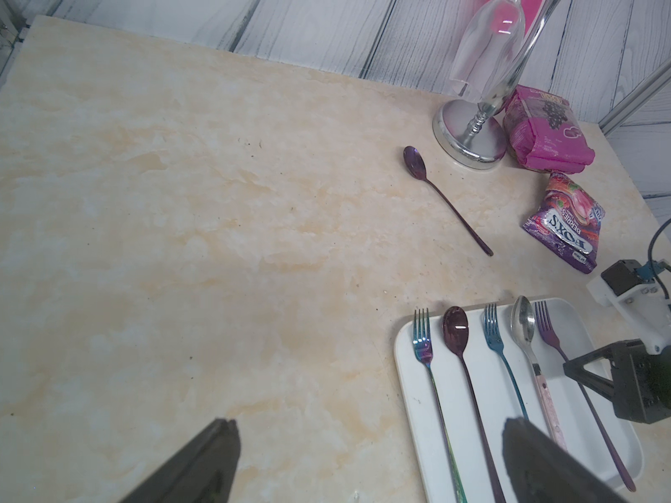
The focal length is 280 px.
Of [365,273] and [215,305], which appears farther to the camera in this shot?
[365,273]

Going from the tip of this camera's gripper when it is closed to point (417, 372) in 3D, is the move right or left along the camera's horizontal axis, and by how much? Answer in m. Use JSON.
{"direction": "right", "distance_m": 0.084}

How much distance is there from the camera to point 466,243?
401 mm

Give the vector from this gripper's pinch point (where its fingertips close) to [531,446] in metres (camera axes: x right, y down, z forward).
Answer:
(0.045, -0.004, -0.024)

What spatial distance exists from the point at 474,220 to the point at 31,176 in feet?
1.74

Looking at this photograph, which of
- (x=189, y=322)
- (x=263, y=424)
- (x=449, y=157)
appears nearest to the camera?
(x=263, y=424)

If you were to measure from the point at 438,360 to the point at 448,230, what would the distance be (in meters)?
0.18

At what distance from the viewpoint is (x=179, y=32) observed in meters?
0.44

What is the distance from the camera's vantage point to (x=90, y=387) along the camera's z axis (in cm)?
24.1

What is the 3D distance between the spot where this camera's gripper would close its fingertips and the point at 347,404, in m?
0.20

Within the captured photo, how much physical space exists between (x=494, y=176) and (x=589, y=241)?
0.601 feet

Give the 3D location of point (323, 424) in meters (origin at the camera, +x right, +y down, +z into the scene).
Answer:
(-0.011, 0.153, 0.263)

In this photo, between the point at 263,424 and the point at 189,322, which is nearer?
the point at 263,424

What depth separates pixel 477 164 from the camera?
0.47 m

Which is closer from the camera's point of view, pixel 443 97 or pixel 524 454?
pixel 524 454

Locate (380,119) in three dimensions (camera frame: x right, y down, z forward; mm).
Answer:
(77, -205, 468)

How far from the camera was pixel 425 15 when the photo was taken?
1.584 feet

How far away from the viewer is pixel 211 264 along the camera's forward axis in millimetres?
304

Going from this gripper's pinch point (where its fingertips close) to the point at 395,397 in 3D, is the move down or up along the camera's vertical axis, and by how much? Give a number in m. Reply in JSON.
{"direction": "down", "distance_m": 0.090}

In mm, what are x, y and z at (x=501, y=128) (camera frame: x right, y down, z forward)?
(312, -214, 507)

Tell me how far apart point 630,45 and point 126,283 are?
3.156ft

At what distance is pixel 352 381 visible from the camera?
0.28 m

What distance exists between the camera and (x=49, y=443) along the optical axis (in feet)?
0.73

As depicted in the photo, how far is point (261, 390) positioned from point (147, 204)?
217 mm

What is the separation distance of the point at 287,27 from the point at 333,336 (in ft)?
1.49

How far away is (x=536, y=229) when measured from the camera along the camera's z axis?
1.421 ft

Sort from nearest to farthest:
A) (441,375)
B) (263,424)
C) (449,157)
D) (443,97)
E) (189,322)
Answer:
(263,424)
(189,322)
(441,375)
(449,157)
(443,97)
